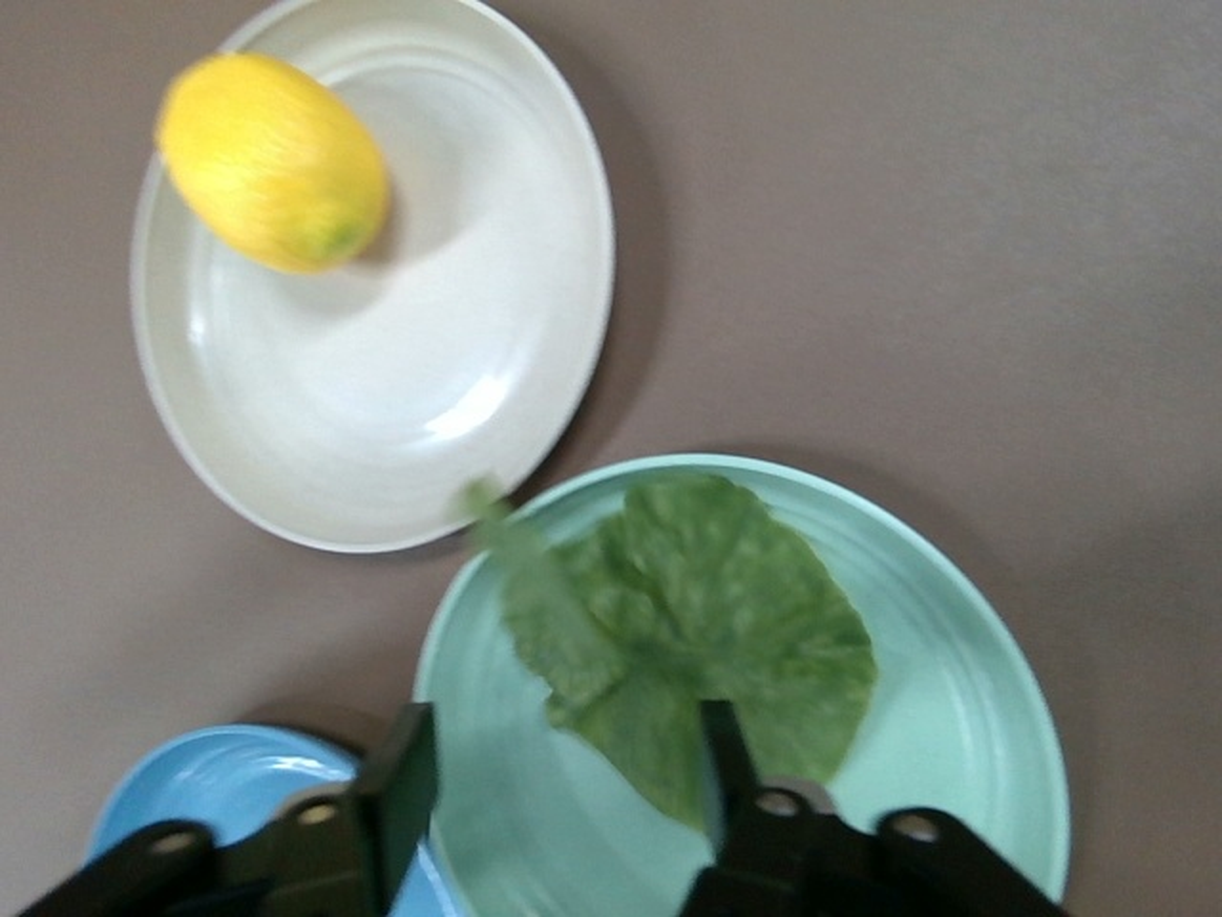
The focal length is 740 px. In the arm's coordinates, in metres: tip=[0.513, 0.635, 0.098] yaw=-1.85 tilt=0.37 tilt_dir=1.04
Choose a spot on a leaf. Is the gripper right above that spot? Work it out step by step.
Leaf: at (690, 600)
Spot straight below the gripper: (657, 646)
Offset right in the picture: about 0.009 m
Offset up in the picture: about 0.014 m
Picture right, in the arm's axes = (cos(yaw), sin(yaw)) = (cos(-1.85), sin(-1.85)) = (-0.276, -0.961)
Picture up, in the arm's axes = (-sin(yaw), cos(yaw)) = (0.961, -0.276)
Move = offset right * picture right + offset up * picture up = 0.009 * (-0.276, -0.961) + 0.014 * (0.961, -0.276) = (0.011, -0.013) m
Target = tip + move = (0.513, 0.635) + (0.011, -0.013) = (0.524, 0.622) m
Distance to move = sqrt(0.011^2 + (-0.013)^2) = 0.017 m
Lined up (within 0.02 m)? 0.017 < 0.02, so yes
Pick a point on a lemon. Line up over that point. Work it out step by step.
Lemon: at (270, 157)
Spot straight below the gripper: (657, 646)
Offset right in the picture: about -0.110 m
Offset up in the picture: about 0.153 m
Picture right, in the arm's axes = (cos(yaw), sin(yaw)) = (cos(-1.85), sin(-1.85)) = (-0.276, -0.961)
Picture up, in the arm's axes = (-sin(yaw), cos(yaw)) = (0.961, -0.276)
Move = offset right * picture right + offset up * picture up = -0.110 * (-0.276, -0.961) + 0.153 * (0.961, -0.276) = (0.177, 0.063) m
Target = tip + move = (0.513, 0.635) + (0.177, 0.063) = (0.690, 0.698) m
Distance to move = sqrt(0.177^2 + 0.063^2) = 0.188 m
Lined up to begin with (within 0.02 m)? 0.188 >= 0.02, so no
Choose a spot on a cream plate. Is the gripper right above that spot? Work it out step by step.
Cream plate: at (337, 402)
Spot straight below the gripper: (657, 646)
Offset right in the picture: about -0.133 m
Offset up in the picture: about 0.080 m
Picture right, in the arm's axes = (cos(yaw), sin(yaw)) = (cos(-1.85), sin(-1.85)) = (-0.276, -0.961)
Picture up, in the arm's axes = (-sin(yaw), cos(yaw)) = (0.961, -0.276)
Move = offset right * picture right + offset up * picture up = -0.133 * (-0.276, -0.961) + 0.080 * (0.961, -0.276) = (0.114, 0.106) m
Target = tip + move = (0.513, 0.635) + (0.114, 0.106) = (0.627, 0.741) m
Distance to move = sqrt(0.114^2 + 0.106^2) = 0.156 m
Lined up (within 0.02 m)? 0.156 >= 0.02, so no
